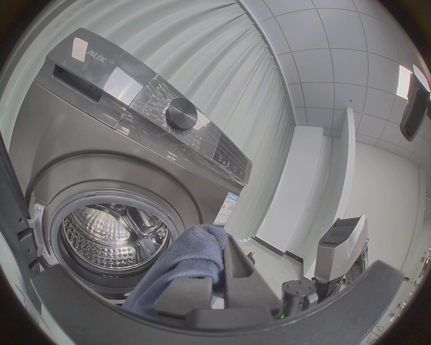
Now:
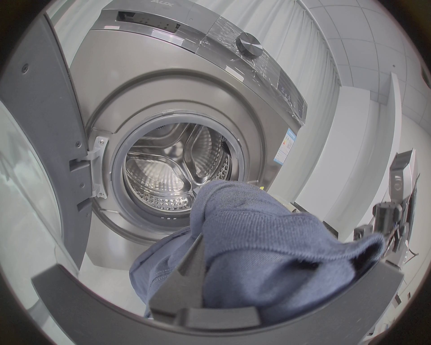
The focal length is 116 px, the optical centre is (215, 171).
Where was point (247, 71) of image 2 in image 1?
[176, 145]
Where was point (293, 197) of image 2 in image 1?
[253, 232]
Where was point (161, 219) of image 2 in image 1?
[103, 277]
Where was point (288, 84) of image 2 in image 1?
[229, 150]
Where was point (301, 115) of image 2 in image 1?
[243, 177]
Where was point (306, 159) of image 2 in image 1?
[262, 197]
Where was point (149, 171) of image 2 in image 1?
[94, 217]
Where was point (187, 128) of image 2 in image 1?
hidden
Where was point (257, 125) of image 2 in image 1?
[190, 197]
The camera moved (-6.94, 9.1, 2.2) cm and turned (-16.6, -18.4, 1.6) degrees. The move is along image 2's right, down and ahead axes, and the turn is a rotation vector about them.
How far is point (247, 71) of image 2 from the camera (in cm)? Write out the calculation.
In image 1: (176, 145)
Lens distortion: too large to triangulate
Depth by eye: about 18.1 cm
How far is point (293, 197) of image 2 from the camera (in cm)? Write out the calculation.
In image 1: (253, 232)
Lens distortion: too large to triangulate
Depth by eye: about 190.6 cm
